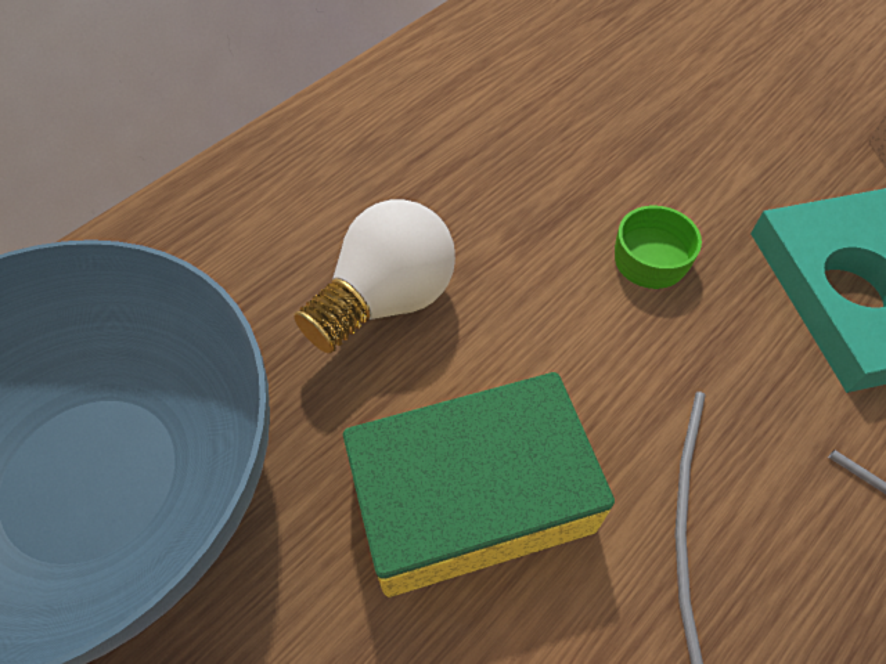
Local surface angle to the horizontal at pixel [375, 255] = 33°
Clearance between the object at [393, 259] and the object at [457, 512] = 0.04 m
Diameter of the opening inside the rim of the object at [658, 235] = 0.04 m
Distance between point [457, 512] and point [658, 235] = 0.20 m
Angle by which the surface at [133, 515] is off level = 0°
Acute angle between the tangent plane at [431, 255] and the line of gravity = 40°
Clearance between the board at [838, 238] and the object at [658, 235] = 0.04 m
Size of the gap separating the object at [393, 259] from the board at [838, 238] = 0.17 m
